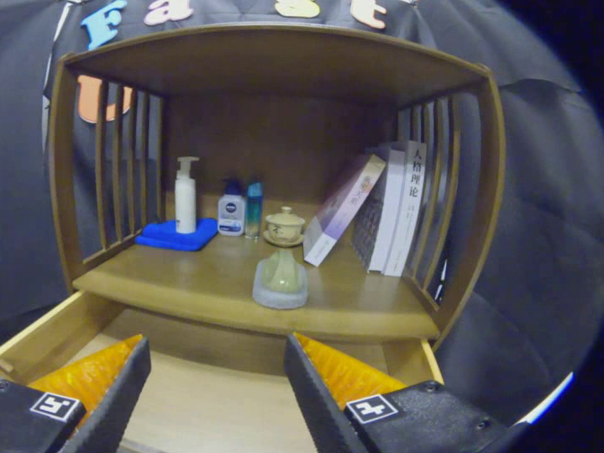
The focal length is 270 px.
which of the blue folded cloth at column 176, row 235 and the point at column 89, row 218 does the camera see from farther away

The point at column 89, row 218

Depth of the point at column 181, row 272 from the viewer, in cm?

38.7 centimetres

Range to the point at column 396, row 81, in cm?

34.4 centimetres

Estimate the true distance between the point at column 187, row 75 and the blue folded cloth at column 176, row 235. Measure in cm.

34.8 centimetres

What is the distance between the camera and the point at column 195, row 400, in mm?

255 millimetres

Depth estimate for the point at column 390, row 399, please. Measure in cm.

7.2 centimetres

